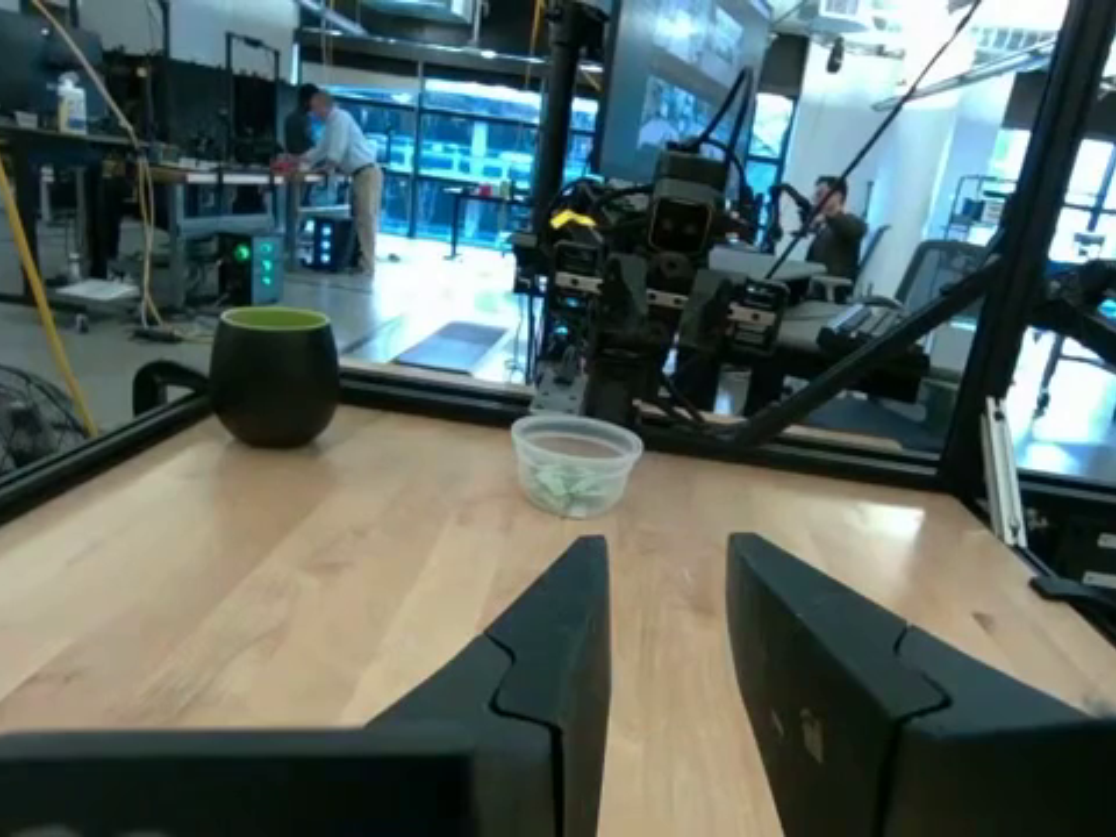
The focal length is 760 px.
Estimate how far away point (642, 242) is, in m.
0.64
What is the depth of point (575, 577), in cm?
8.9
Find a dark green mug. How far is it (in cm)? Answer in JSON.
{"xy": [273, 368], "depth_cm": 59.1}
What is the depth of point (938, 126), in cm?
474.3
